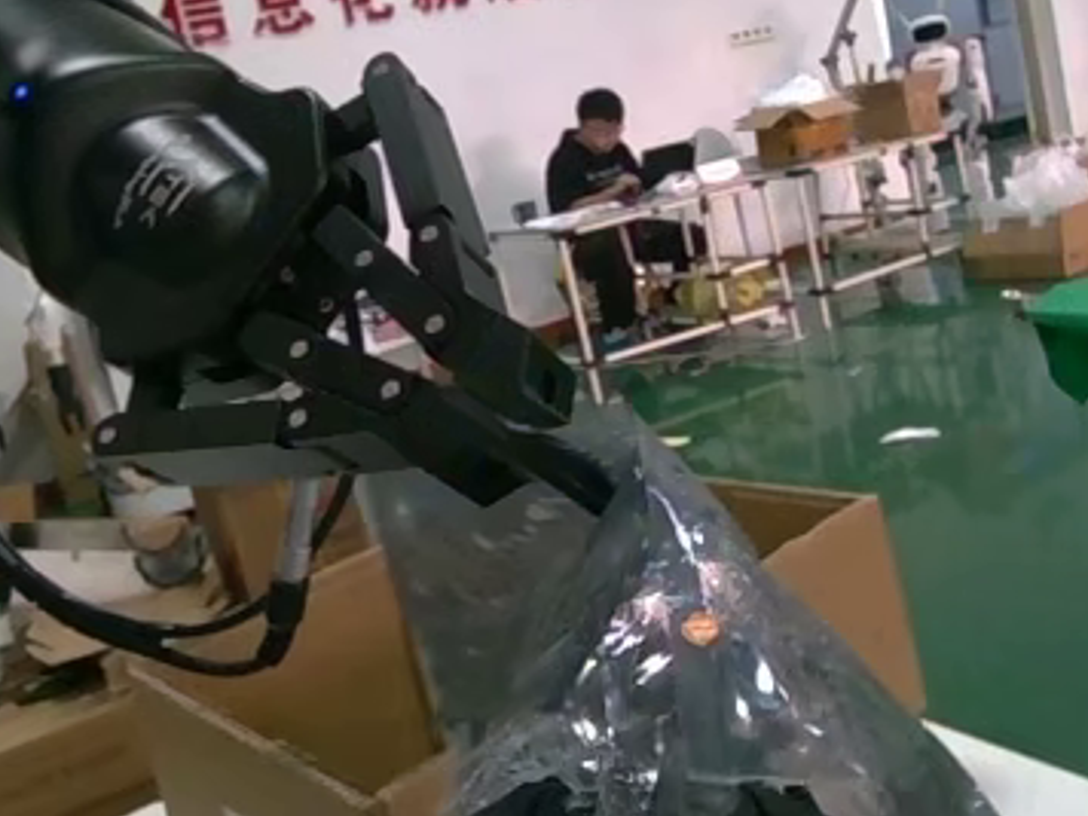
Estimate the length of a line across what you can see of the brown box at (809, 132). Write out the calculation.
Actual size ≈ 39.5 cm
Opposite edges: (755, 140), (852, 126)
Size in pixels = √((852 - 755)² + (140 - 126)²) = 98 px
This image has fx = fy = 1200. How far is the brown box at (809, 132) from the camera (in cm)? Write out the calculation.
Depth = focal length · actual size / size in pixels = 1200 · 39.5 / 98 = 483.7 cm
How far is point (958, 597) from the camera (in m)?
2.48
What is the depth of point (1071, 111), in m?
6.88
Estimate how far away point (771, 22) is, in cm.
608.4
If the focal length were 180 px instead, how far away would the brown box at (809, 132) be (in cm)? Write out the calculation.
Depth = focal length · actual size / size in pixels = 180 · 39.5 / 98 = 72.6 cm
